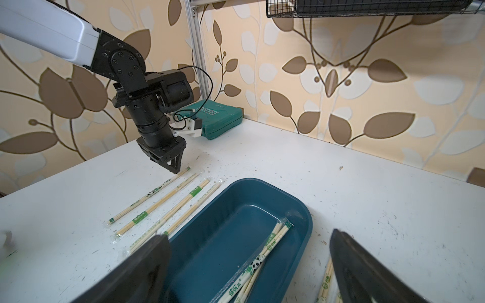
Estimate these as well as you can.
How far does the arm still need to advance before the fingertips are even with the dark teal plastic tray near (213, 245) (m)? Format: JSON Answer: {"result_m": 0.139}
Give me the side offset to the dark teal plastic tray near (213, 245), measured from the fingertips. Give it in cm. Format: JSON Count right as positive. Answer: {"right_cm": -6.2}
